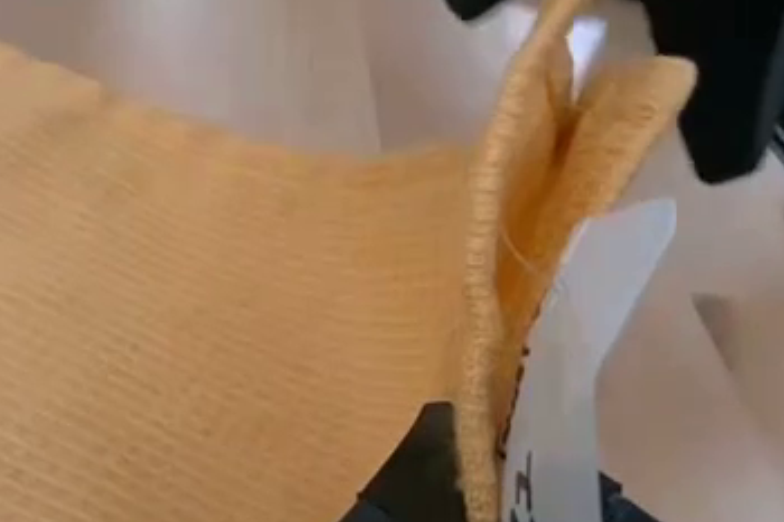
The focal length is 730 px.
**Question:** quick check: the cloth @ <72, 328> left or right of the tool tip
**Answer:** left

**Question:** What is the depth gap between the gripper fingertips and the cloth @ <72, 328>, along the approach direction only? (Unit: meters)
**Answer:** 0.054 m

